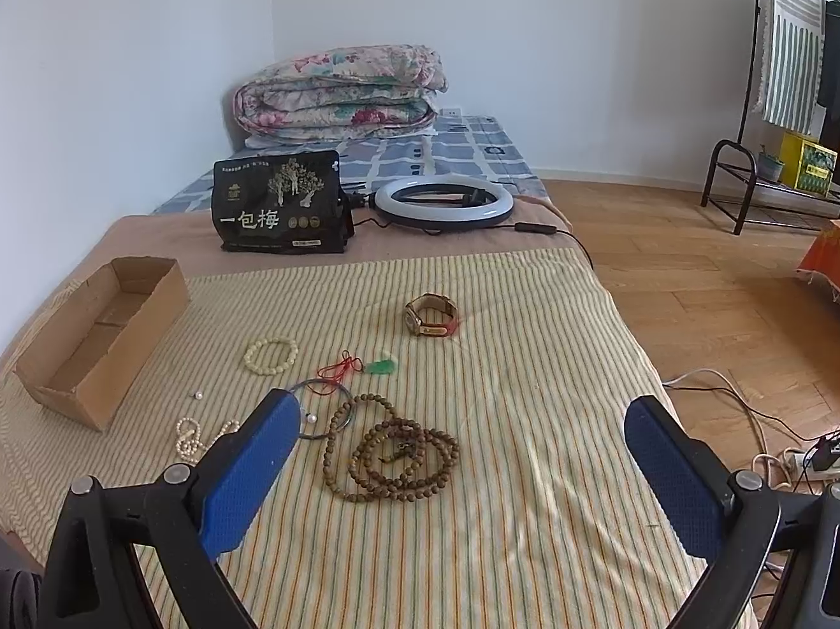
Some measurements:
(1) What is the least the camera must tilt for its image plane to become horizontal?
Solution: 52°
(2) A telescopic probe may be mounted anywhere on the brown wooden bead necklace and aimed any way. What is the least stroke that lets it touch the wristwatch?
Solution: 10.7 centimeters
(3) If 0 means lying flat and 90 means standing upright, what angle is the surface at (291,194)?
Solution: 71°
